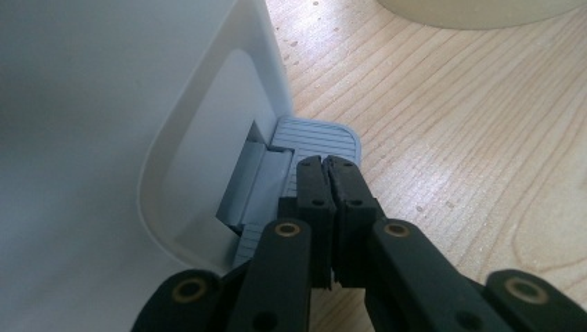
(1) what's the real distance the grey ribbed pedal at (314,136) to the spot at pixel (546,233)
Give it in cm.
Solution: Approx. 9.1 centimetres
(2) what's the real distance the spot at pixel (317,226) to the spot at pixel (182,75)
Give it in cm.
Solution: Approx. 4.9 centimetres
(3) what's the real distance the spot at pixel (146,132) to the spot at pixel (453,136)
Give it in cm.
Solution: Approx. 12.3 centimetres
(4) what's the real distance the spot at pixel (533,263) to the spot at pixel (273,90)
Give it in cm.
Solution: Approx. 11.4 centimetres
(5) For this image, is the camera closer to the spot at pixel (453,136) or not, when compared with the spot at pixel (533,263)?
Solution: No
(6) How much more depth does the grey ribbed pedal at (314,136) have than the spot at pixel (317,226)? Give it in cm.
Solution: Approx. 5.1 centimetres
